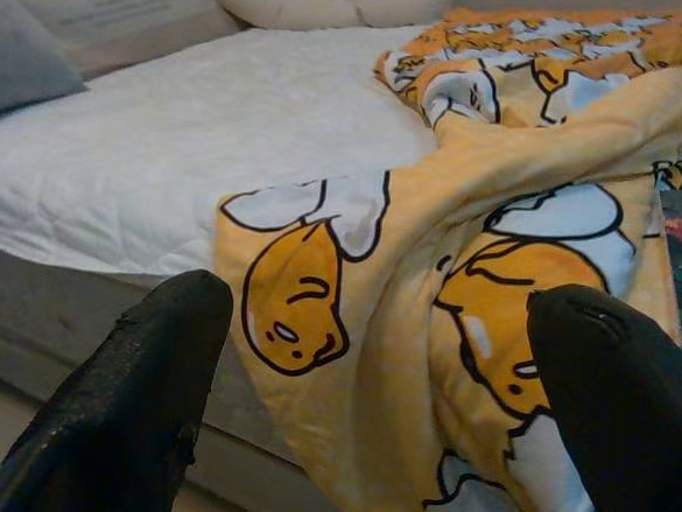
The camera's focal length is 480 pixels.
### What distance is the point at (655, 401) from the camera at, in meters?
Roughly 0.064 meters

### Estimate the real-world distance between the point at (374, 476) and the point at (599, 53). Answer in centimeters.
Roughly 82.7 centimeters

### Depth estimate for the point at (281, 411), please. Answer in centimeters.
Roughly 42.6 centimeters

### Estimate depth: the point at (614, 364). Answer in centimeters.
Roughly 7.2 centimeters

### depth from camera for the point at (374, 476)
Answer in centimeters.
Roughly 44.4 centimeters

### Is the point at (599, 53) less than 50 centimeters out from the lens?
No

